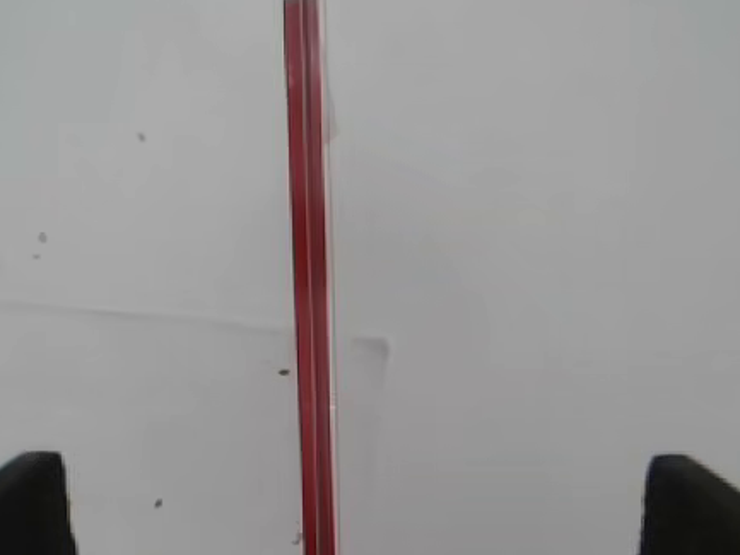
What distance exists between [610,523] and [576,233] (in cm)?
10.1

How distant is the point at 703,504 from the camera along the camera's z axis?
3.96 inches

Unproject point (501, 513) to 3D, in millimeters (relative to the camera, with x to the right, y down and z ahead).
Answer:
(45, 80, 283)

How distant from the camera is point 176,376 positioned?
273mm

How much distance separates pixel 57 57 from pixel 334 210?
0.095 m

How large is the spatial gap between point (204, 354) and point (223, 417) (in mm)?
22

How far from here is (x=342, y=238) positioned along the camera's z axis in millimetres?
266

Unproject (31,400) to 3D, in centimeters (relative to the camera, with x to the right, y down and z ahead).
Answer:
(-11.1, 4.0, 27.3)

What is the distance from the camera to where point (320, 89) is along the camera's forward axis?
257mm

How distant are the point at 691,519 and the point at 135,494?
0.217 metres

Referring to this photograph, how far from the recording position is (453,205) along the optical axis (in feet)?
0.867

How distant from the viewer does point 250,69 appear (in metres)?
0.255

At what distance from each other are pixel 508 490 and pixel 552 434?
25 millimetres

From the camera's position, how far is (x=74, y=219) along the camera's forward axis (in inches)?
10.34

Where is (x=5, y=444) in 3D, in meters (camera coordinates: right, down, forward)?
(-0.121, 0.056, 0.276)

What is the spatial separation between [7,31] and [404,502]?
0.195 meters

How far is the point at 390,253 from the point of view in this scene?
267 millimetres

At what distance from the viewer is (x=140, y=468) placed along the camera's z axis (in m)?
0.278
